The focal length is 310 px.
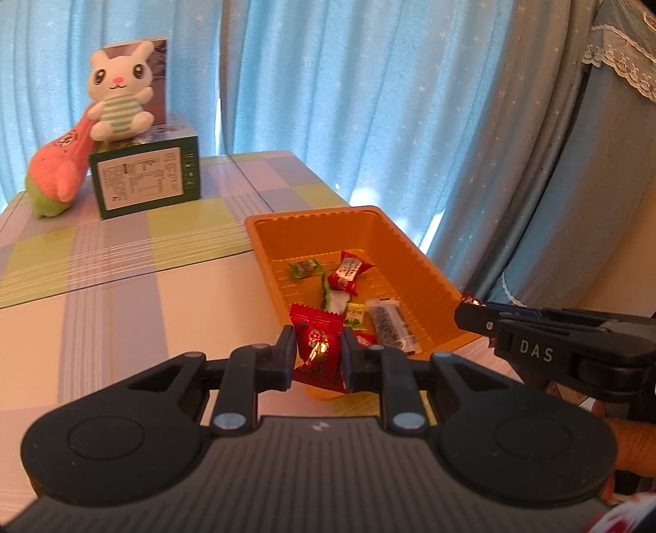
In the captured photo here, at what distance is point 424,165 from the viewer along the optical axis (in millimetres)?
944

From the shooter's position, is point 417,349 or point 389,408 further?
point 417,349

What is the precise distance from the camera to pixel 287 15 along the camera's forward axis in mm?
618

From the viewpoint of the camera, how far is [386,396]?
71mm

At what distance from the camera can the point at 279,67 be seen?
714 mm

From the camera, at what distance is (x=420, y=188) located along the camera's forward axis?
99.1 centimetres

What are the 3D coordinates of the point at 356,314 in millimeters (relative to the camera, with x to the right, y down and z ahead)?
(46, 67, 371)

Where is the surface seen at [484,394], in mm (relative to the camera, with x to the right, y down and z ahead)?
(42, 35, 65)

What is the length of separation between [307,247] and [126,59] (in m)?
0.468

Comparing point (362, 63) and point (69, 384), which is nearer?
point (69, 384)

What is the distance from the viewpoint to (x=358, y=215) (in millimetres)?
471

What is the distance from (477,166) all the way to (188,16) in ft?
3.584

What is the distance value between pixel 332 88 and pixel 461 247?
0.887 m

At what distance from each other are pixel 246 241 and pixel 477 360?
0.380 m

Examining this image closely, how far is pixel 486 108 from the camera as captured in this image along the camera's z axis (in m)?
0.851

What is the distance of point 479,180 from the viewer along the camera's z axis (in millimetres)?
1087

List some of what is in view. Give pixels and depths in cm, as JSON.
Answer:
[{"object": "orange plastic tray", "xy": [414, 263], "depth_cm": 40.3}, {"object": "pink plush", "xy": [62, 172], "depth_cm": 40.4}, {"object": "green box", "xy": [146, 176], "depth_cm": 46.6}, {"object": "bright red snack packet", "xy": [318, 349], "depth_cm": 14.4}, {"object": "white plush rabbit", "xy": [119, 96], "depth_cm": 38.4}, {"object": "red-and-white packet", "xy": [349, 273], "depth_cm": 40.4}]

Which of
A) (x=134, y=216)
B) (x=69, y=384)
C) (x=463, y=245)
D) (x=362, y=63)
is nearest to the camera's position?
(x=69, y=384)
